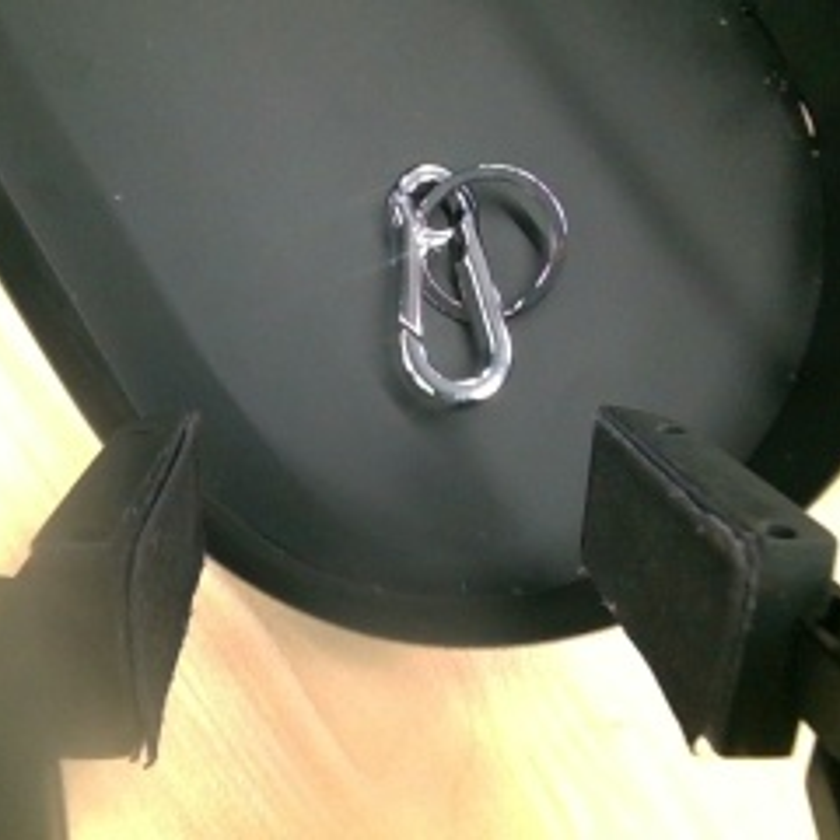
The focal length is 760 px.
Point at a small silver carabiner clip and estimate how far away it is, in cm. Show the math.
Location: (428, 190)
Endpoints: (477, 169), (477, 400)
Apparent size = 400 − 169 = 231 px
True size ≈ 4.7 cm
Distance = focal length × true size ÷ apparent size = 760 × 4.7 ÷ 231 = 15.5 cm
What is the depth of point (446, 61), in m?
0.156
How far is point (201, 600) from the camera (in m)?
0.157
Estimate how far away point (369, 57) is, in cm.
15.7
